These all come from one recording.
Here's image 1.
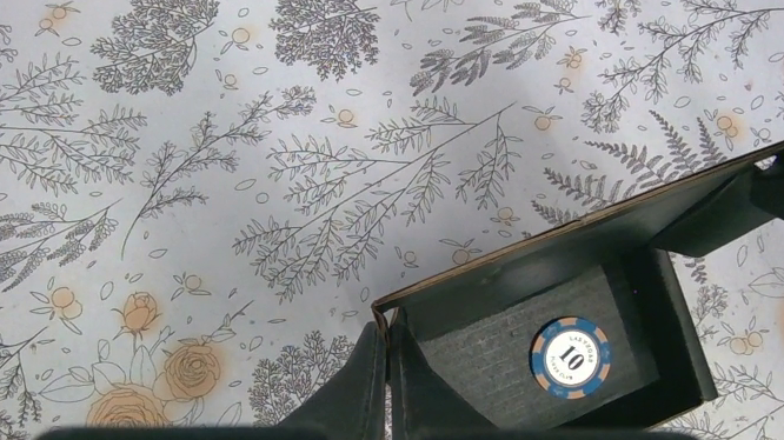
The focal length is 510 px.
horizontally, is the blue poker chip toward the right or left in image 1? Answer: right
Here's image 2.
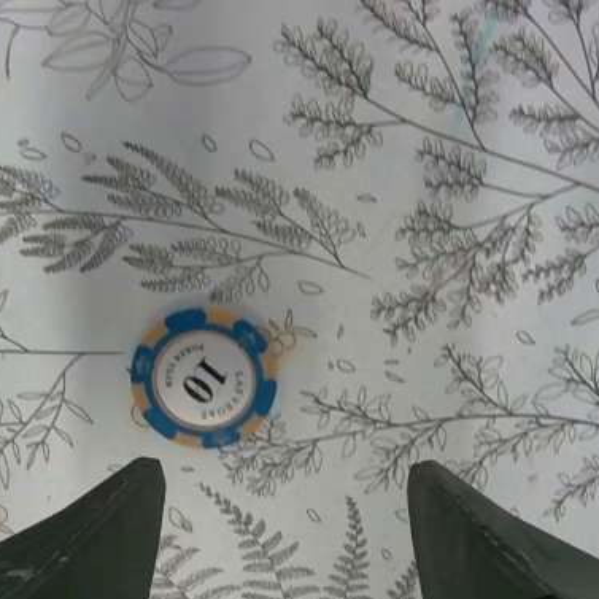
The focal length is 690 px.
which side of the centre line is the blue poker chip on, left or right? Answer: left
